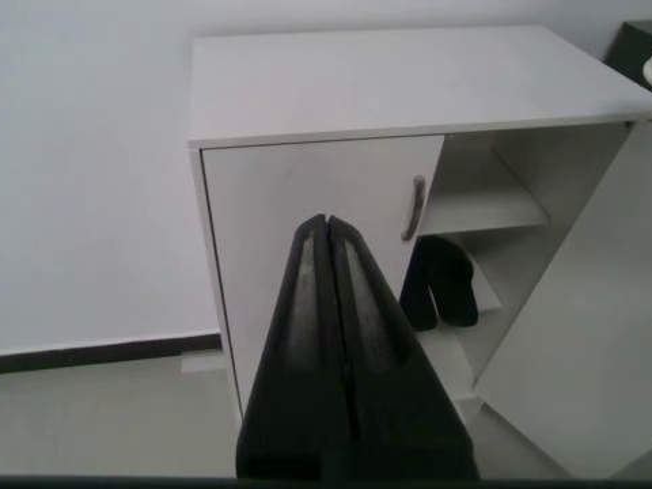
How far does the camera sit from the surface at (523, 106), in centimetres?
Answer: It's about 45.3 cm away.
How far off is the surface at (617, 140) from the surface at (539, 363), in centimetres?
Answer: Just about 38.0 cm.
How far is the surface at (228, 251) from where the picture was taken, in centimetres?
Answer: 46.4 cm.
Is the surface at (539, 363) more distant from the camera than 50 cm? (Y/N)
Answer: Y.
